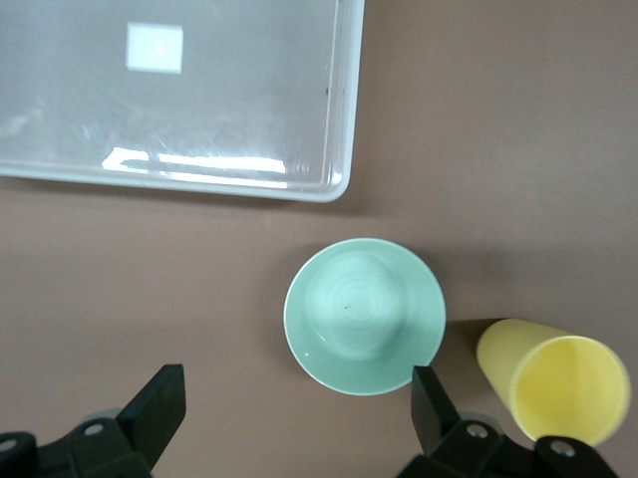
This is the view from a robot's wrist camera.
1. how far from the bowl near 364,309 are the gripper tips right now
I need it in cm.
17.2 cm
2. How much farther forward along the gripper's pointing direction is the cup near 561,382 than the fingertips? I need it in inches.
5.1 in
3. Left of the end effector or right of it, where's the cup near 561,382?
right
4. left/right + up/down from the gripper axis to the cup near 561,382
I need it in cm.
right 19.6 cm and down 5.8 cm
